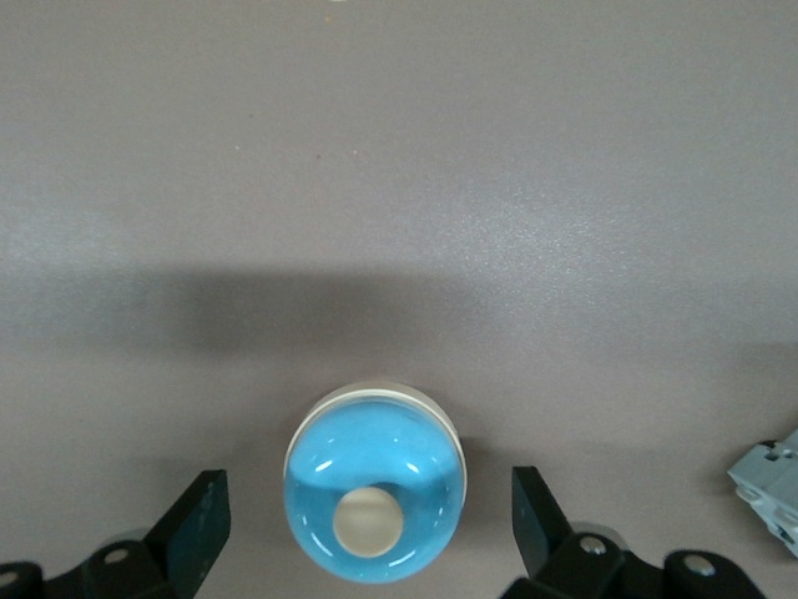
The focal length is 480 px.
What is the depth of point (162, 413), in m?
0.175
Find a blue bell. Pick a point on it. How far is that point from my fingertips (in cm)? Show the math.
Where the fingertips would meet: pixel (370, 477), depth ≈ 16.4 cm
Blue bell: pixel (374, 499), depth ≈ 13.5 cm
Forward = object depth - fingertip depth = 13.5 - 16.4 = -2.9 cm
Right of the fingertips ≈ 0.3 cm
Down from the fingertips ≈ -0.4 cm
Total distance = √(forward² + right² + down²) = √((-2.9)² + 0.3² + (-0.4)²) = 2.9 cm
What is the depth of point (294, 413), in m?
0.175
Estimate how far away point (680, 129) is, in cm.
17.0
